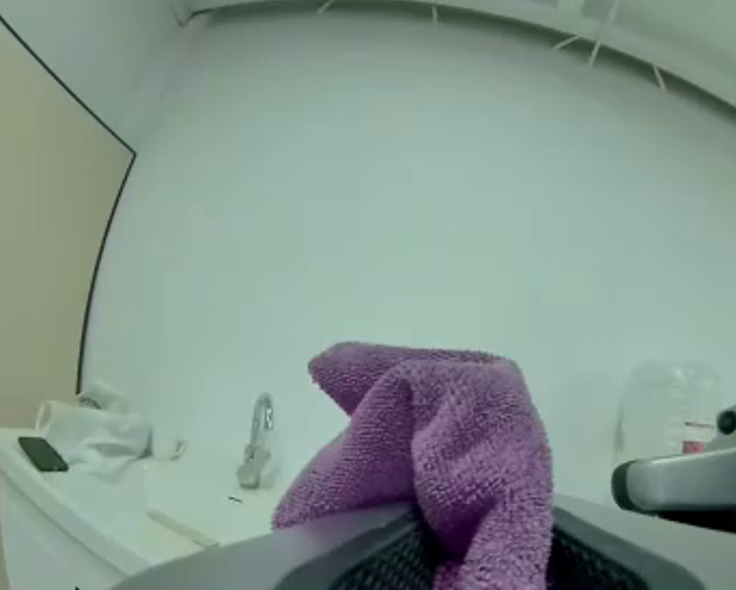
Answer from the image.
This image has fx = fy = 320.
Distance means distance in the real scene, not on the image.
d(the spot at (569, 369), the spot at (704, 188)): 1013 mm.
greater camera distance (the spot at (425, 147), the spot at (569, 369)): The spot at (425, 147).
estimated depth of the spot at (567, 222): 895 mm.
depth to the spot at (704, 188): 823 mm.
